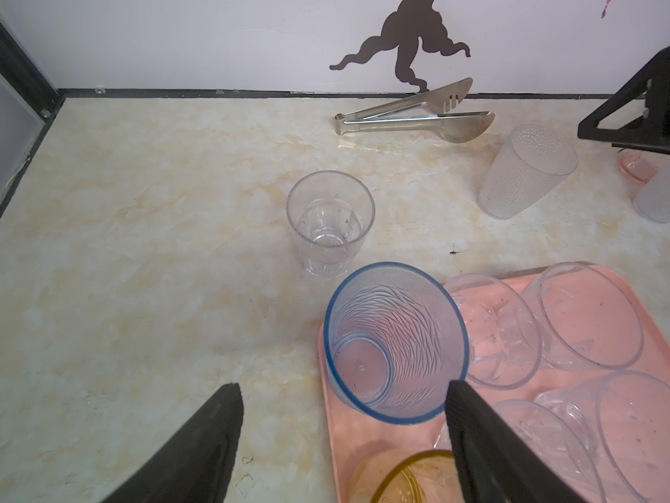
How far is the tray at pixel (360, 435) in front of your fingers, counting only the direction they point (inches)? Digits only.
3.5
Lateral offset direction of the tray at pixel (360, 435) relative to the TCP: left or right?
right
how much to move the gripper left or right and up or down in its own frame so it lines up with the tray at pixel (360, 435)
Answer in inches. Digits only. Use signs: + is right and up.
[0.7, -6.7]
